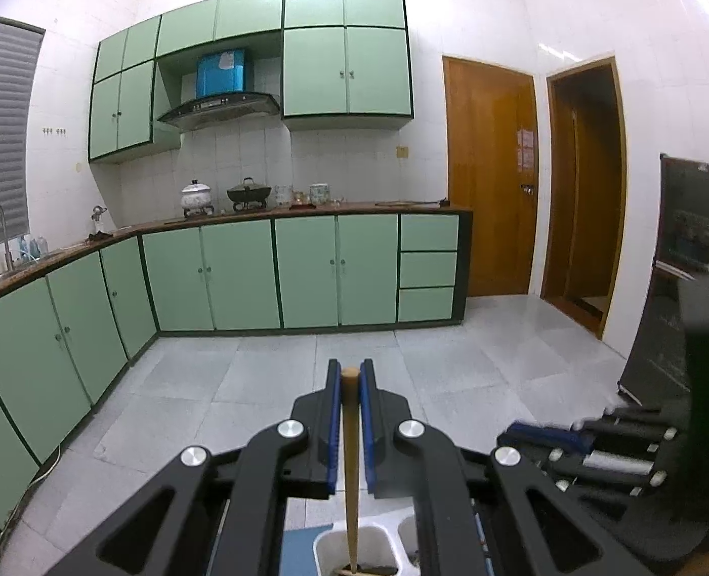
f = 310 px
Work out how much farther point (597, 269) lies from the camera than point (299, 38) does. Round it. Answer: 1.0 m.
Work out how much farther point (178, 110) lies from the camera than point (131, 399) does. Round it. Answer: 0.3 m.
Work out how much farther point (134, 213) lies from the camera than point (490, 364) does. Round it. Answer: 0.5 m.
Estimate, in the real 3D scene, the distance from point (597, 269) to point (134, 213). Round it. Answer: 4.3 m.
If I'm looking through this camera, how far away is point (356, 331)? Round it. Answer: 2.0 m.
